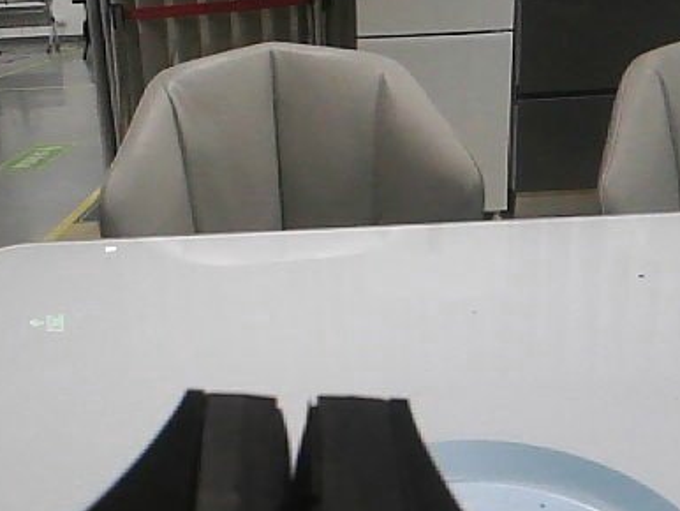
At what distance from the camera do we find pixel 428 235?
0.885 meters

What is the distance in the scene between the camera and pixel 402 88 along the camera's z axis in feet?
3.815

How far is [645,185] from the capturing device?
1.032 metres

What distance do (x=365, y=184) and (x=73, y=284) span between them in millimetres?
491

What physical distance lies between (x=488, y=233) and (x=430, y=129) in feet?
0.939

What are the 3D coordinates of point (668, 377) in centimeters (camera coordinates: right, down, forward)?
(21.2, 7.9, 57.3)

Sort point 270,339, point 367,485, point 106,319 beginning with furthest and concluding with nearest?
1. point 106,319
2. point 270,339
3. point 367,485

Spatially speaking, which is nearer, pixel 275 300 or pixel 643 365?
pixel 643 365

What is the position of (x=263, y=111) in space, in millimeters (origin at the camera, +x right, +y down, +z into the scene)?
(-105, -197, 1181)

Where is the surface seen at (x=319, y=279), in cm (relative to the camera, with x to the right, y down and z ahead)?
(-1.8, 2.1, 77.2)

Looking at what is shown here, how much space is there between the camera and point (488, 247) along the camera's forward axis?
841mm

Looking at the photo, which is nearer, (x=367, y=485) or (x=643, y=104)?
(x=367, y=485)

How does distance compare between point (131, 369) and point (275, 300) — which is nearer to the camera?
point (131, 369)

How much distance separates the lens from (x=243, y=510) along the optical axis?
3.56 inches

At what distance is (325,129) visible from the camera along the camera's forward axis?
1.175 metres

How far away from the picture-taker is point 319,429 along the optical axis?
10.6cm

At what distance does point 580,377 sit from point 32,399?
0.363 metres

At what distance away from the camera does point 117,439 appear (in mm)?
515

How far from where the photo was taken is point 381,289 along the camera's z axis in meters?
0.743

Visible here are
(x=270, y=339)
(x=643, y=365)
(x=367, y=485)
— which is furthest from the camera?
(x=270, y=339)

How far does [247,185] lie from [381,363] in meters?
0.611

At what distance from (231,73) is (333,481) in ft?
3.643

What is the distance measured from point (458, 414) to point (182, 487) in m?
0.456
